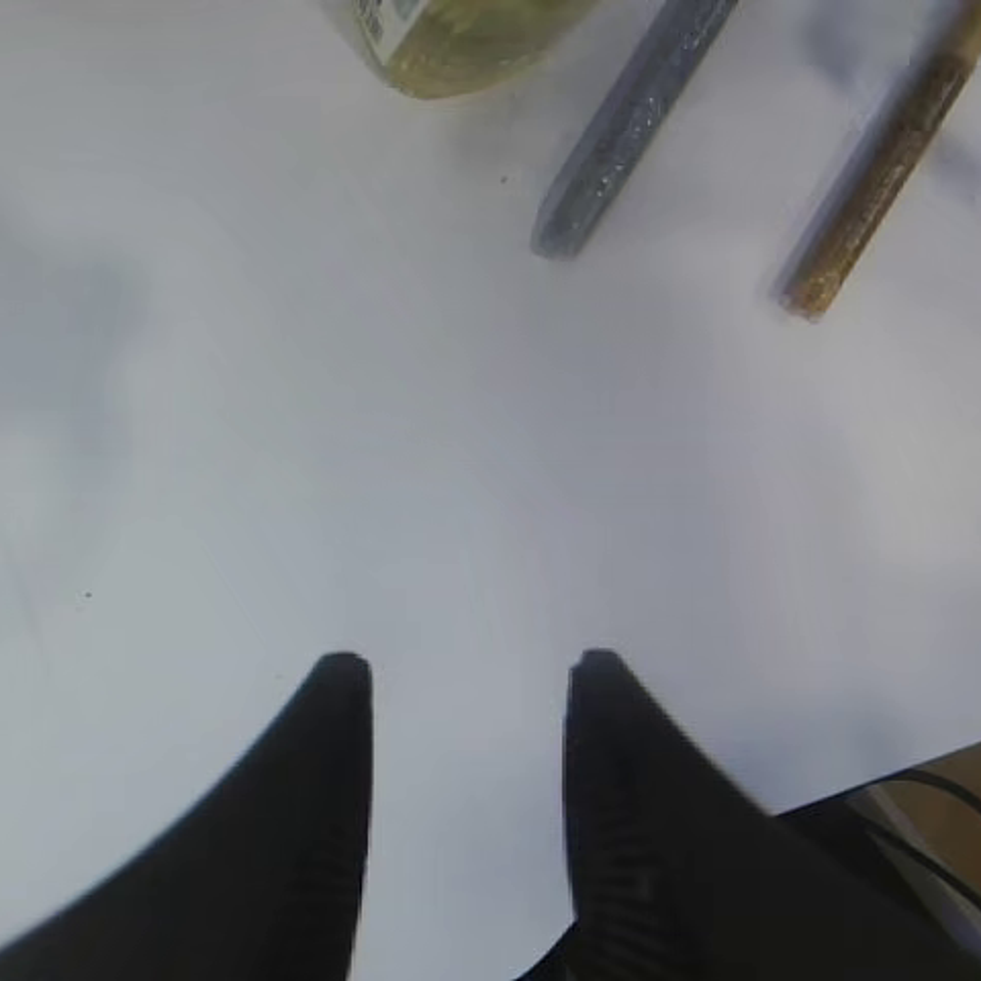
forward TCP travel left to the silver glue tube at <632, 123> ... 22.7 cm
gripper advance to level with the gold glue tube at <894, 146> ... 25.1 cm
jaw alignment to the oil bottle ... Left by 0.3 cm, up by 8.0 cm
the oil bottle depth along approach from fingertips ... 17.7 cm
wrist cam up-down from the tool axis to the silver glue tube at <632, 123> ... Up by 5.7 cm
the gold glue tube at <894, 146> offset left or right of the jaws ... Right by 14.2 cm
the silver glue tube at <632, 123> sideways correction ... Right by 5.2 cm
